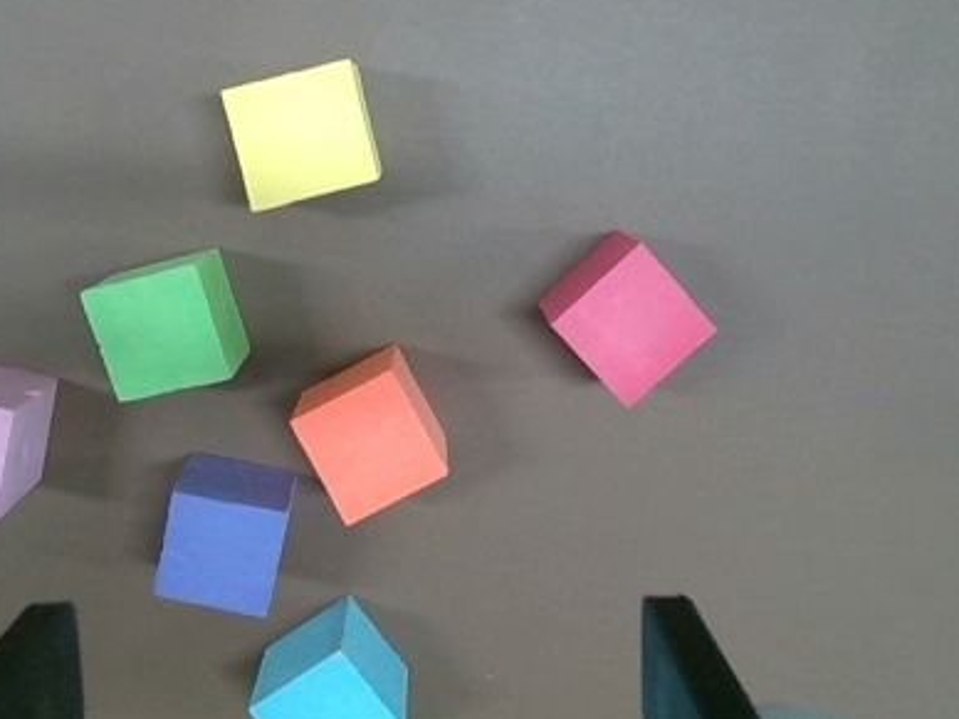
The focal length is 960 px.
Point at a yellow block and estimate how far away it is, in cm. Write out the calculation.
Position in the image: (302, 124)
Edge pixels: (238, 151), (367, 118)
Span in pixels = √((367 − 238)² + (151 − 118)²) = 133 px
Actual span ≈ 6.4 cm
Distance from the camera = focal length × actual span / span in pixels = 960 × 6.4 / 133 = 46.2 cm
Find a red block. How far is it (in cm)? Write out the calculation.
Position in the image: (367, 431)
Edge pixels: (312, 466), (428, 406)
Span in pixels = √((428 − 312)² + (466 − 406)²) = 131 px
Actual span ≈ 6.6 cm
Distance from the camera = focal length × actual span / span in pixels = 960 × 6.6 / 131 = 48.4 cm
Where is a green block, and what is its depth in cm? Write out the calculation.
Position in the image: (164, 319)
Edge pixels: (149, 265), (183, 386)
Span in pixels = √((183 − 149)² + (386 − 265)²) = 126 px
Actual span ≈ 6.2 cm
Distance from the camera = focal length × actual span / span in pixels = 960 × 6.2 / 126 = 47.2 cm
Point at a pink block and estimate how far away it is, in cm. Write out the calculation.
Position in the image: (621, 310)
Edge pixels: (582, 356), (672, 275)
Span in pixels = √((672 − 582)² + (356 − 275)²) = 121 px
Actual span ≈ 5.9 cm
Distance from the camera = focal length × actual span / span in pixels = 960 × 5.9 / 121 = 46.8 cm
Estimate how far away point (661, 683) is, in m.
0.136
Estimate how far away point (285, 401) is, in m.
0.536
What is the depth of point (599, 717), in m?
0.562
